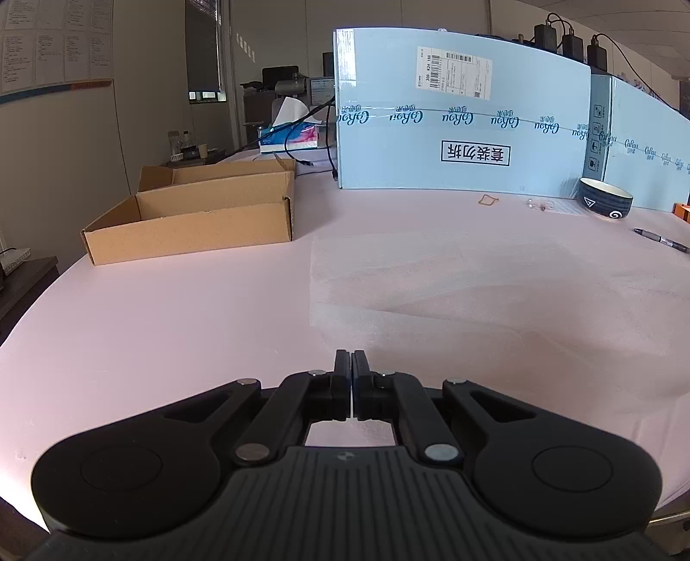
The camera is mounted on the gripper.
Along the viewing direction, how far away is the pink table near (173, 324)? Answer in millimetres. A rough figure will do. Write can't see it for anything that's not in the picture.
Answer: 231 mm.
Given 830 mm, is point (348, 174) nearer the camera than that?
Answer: Yes.
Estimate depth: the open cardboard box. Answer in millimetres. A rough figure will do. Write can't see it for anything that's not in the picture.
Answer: 319 mm.
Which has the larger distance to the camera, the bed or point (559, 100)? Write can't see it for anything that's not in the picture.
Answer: can't see it
